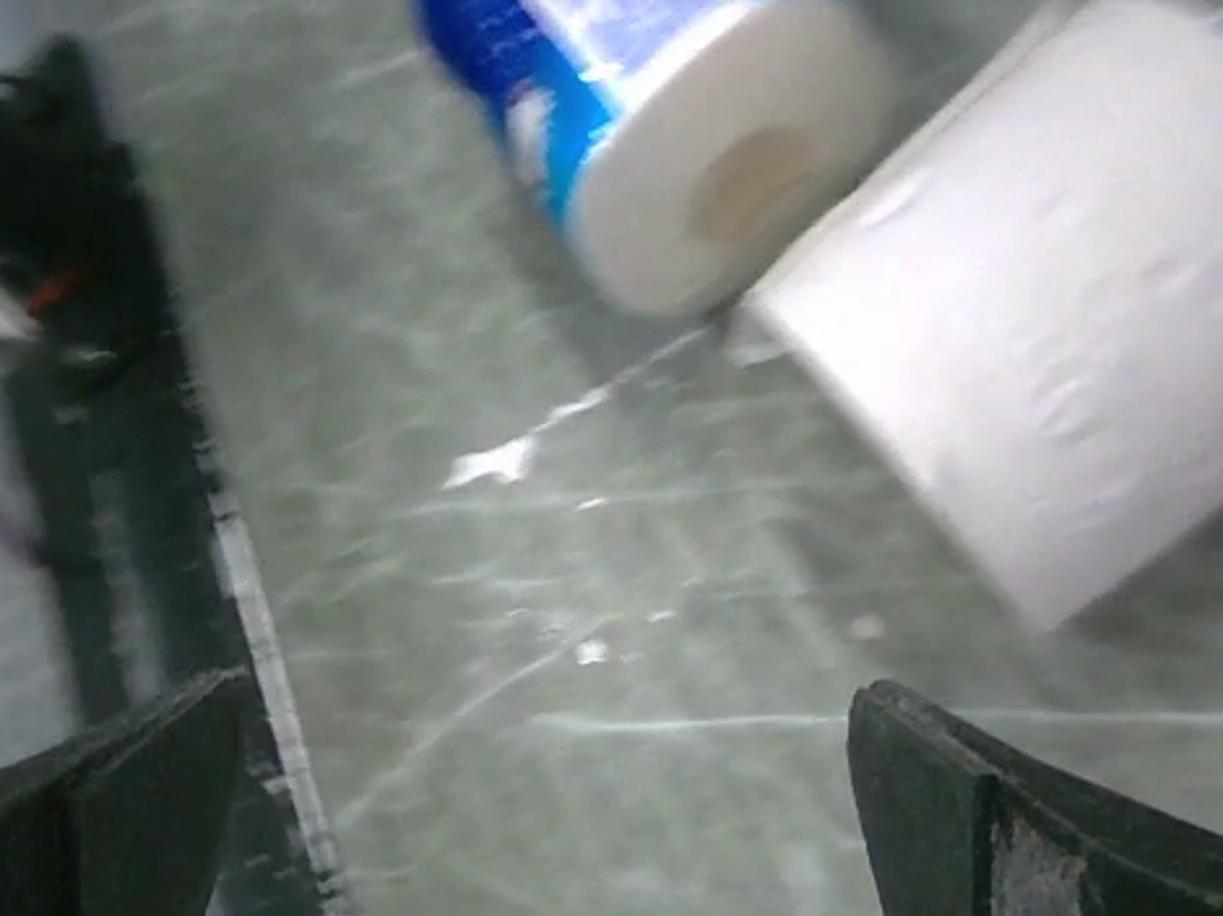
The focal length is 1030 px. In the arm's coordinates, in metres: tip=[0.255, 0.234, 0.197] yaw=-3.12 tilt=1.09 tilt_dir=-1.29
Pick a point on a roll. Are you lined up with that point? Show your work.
Roll: pixel (685, 105)
Where the gripper would land if lowered vertically: (854, 707)
Offset right in the picture ~ -0.015 m
Offset up in the picture ~ 0.150 m
Picture right, in the arm's axes = (cos(yaw), sin(yaw)) = (cos(-3.12), sin(-3.12)) = (-1.000, -0.022)
Picture up, in the arm's axes = (-sin(yaw), cos(yaw)) = (0.022, -1.000)
Move = offset right * picture right + offset up * picture up = -0.015 * (-1.000, -0.022) + 0.150 * (0.022, -1.000) = (0.018, -0.150) m
Target = tip + move = (0.255, 0.234) + (0.018, -0.150) = (0.273, 0.084) m
Distance to move = sqrt(0.018**2 + (-0.150)**2) = 0.151 m
Lined up (within 0.02 m)? 0.151 >= 0.02, so no
